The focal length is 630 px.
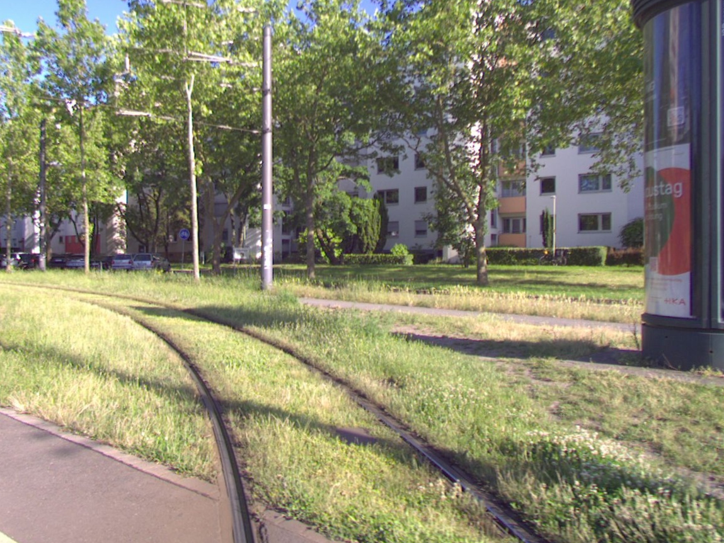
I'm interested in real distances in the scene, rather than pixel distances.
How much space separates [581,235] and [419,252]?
38.1ft

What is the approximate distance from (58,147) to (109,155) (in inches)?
378

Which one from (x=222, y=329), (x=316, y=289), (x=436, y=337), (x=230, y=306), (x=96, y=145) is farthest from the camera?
(x=96, y=145)

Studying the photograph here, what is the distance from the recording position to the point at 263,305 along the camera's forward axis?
1264cm

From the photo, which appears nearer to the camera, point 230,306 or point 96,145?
point 230,306

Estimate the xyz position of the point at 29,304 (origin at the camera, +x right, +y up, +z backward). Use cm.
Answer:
(-700, -69, -1262)

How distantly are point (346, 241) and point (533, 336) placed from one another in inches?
1848

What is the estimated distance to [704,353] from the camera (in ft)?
23.6

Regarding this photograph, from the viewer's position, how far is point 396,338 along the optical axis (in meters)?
8.54

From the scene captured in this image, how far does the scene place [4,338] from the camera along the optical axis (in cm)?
909

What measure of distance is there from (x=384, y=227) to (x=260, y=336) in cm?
4284

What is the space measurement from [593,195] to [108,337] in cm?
4233

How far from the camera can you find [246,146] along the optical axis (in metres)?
33.9

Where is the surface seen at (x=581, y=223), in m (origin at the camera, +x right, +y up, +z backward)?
(15.41, 3.31, -46.63)

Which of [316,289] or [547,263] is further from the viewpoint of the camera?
[547,263]

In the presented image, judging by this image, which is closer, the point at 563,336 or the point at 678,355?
the point at 678,355

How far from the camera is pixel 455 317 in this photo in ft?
39.1

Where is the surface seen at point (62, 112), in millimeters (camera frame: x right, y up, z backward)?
(-15023, 7751, -29918)

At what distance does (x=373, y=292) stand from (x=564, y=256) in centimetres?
2854

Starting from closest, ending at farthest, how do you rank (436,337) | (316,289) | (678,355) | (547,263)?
1. (678,355)
2. (436,337)
3. (316,289)
4. (547,263)

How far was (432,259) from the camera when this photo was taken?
43417mm

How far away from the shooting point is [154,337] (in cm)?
907

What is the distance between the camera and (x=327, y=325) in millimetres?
9821
